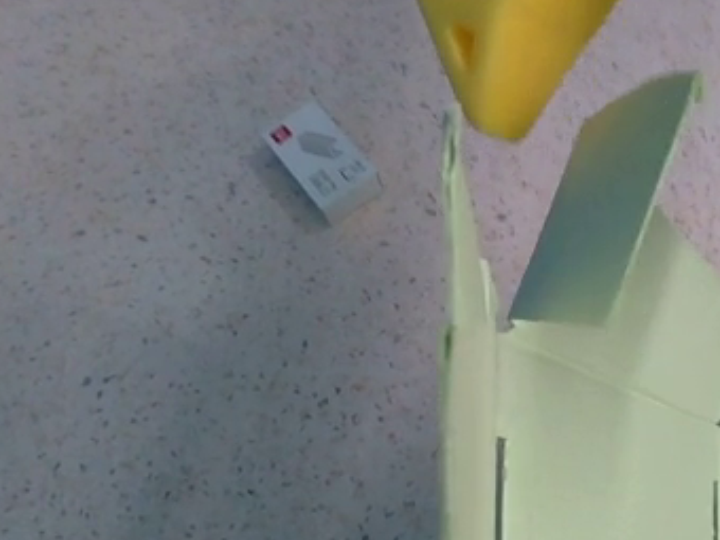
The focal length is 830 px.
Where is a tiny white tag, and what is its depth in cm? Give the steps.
Location: (320, 164)
Edge pixels: (297, 183), (350, 140)
Size in the image = sqrt((350 - 297)**2 + (183 - 140)**2) = 68 px
Real size ~ 3.1 cm
Depth = focal length * real size / size in the image = 830 * 3.1 / 68 = 37.8 cm
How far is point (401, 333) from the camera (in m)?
0.346
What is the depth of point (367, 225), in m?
0.370
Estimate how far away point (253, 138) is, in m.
0.399
